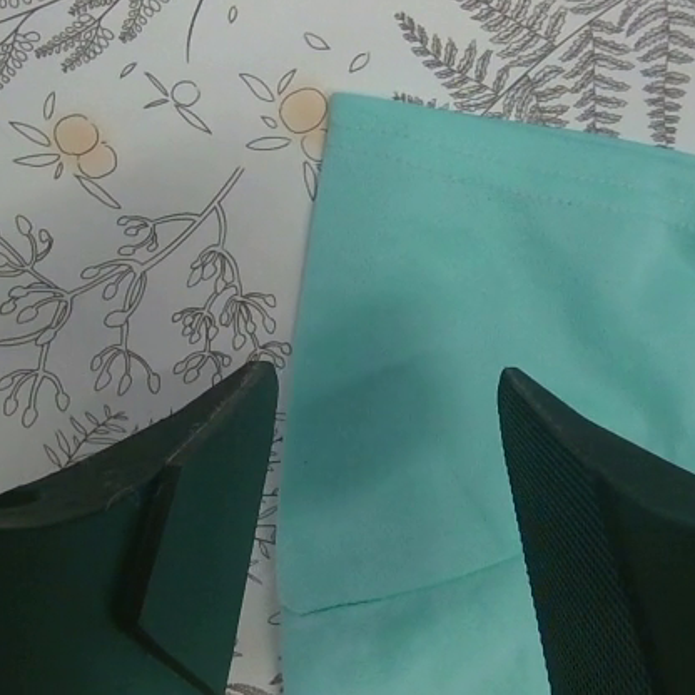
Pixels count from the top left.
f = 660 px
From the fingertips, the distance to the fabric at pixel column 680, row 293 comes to ninety-eight millimetres.
